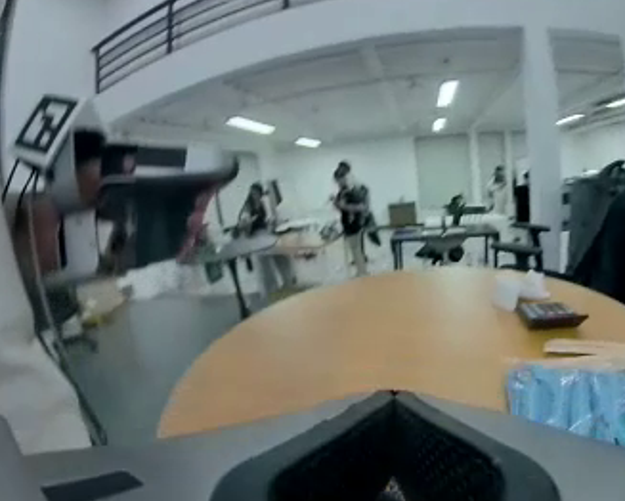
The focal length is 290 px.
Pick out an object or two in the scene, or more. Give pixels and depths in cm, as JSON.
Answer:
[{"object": "calculator", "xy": [553, 314], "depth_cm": 42.0}, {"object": "packet", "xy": [614, 415], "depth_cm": 17.5}]

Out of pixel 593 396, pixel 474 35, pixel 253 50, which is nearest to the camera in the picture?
pixel 593 396

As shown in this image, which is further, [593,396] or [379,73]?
[379,73]

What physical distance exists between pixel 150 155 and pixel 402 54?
311.7 centimetres

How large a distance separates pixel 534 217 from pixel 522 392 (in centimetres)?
227.7

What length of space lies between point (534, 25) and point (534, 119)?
798 millimetres

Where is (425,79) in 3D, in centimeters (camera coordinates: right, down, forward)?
(122.8, -206.2, 293.4)

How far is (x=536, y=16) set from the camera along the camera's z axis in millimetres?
1418

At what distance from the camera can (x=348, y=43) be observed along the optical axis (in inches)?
81.57

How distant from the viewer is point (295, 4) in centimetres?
225.4

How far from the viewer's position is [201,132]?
15.068 feet

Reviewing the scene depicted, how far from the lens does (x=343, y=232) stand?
12.883 feet

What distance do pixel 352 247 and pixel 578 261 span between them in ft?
10.156

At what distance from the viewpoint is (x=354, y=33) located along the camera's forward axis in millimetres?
2005

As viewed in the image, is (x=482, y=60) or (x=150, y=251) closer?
(x=150, y=251)

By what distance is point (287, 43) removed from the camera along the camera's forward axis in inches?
87.26

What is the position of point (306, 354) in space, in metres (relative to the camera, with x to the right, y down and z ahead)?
(-0.017, 0.208, 0.577)

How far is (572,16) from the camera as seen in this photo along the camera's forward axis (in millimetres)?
1282
